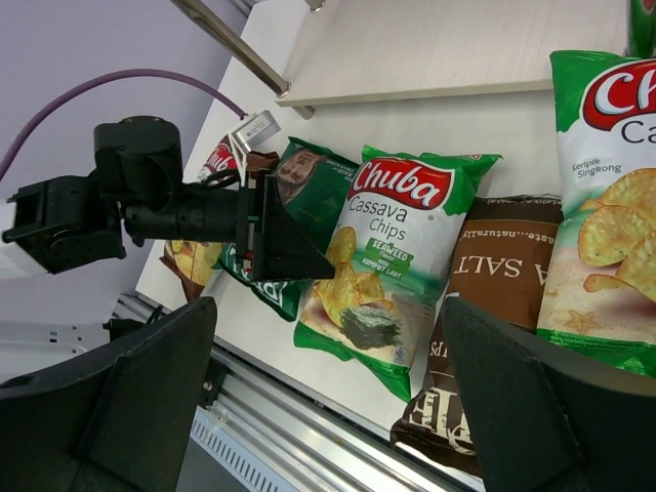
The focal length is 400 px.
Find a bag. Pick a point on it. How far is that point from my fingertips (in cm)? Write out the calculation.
Where the fingertips would meet: pixel (327, 302), depth: about 14.9 cm
Bag: pixel (408, 202), depth: about 40.5 cm
Forward = object depth - fingertip depth = 40.5 - 14.9 = 25.6 cm
Right of the fingertips: about 7.9 cm
Down from the fingertips: about -6.8 cm
Distance = sqrt(forward^2 + right^2 + down^2) = sqrt(25.6^2 + 7.9^2 + (-6.8)^2) = 27.6 cm
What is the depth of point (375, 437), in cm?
44.4
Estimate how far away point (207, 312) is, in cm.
13.8
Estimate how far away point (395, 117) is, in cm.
56.5
